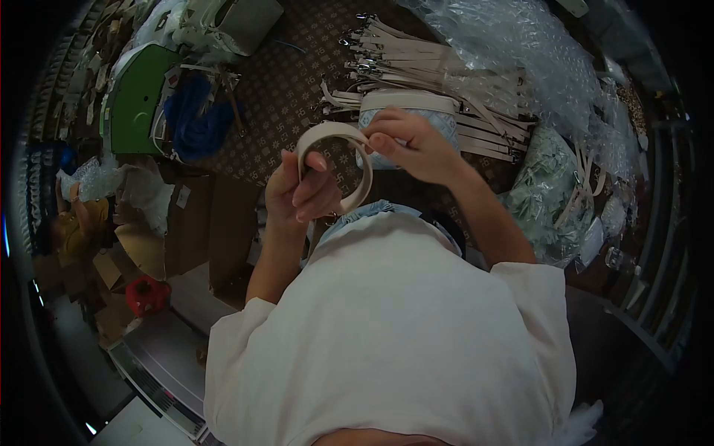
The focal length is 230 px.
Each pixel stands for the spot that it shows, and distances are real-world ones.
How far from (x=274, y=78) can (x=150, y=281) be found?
7.535ft

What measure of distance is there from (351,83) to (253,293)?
0.493 meters

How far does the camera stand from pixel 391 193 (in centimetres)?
51.9

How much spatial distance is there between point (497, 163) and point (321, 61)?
51.7 centimetres

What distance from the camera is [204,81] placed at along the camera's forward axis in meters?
0.496

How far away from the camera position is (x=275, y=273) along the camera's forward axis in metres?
0.298

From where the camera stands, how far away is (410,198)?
515 mm

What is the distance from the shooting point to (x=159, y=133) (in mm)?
534

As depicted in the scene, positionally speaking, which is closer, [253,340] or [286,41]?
[253,340]

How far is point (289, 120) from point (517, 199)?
23.12 inches

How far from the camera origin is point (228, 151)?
0.566 m

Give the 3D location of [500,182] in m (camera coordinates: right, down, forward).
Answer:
(0.354, -0.102, 0.473)

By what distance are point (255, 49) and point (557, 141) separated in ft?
2.854

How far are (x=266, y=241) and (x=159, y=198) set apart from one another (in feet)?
4.177

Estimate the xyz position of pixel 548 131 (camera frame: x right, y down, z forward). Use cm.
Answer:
(47.6, -23.0, 37.8)

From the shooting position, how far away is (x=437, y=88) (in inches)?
16.26

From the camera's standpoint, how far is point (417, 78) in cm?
42.3

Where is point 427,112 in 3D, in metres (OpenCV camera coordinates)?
(0.140, -0.220, 0.397)

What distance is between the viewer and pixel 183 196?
28.69 inches
